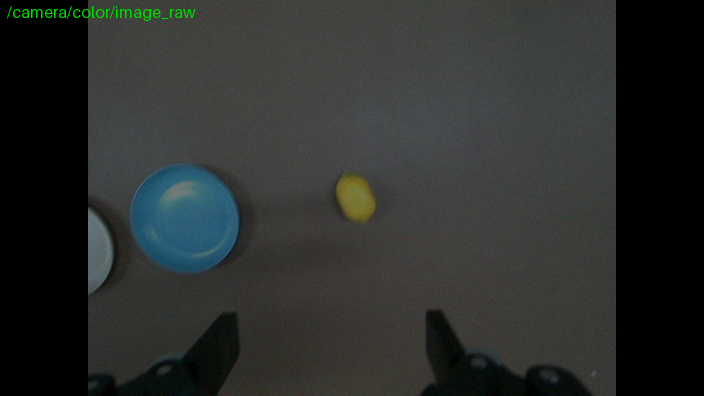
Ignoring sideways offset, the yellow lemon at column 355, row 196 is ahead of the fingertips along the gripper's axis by 37.0 cm.
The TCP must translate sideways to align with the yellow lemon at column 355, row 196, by 1.7 cm right.
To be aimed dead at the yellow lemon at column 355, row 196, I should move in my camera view up.
